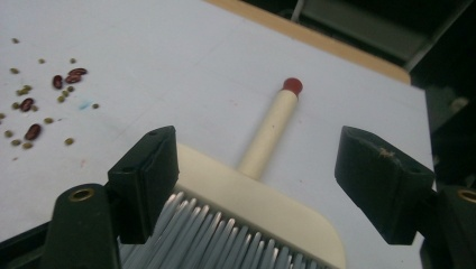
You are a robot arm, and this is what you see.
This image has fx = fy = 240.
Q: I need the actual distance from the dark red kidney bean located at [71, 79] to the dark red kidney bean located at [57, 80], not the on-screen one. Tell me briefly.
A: Roughly 1.1 cm in a straight line.
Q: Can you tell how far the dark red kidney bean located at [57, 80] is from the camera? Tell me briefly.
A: 22.7 cm.
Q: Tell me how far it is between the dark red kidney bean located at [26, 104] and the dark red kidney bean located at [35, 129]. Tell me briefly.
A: Looks like 3.1 cm.
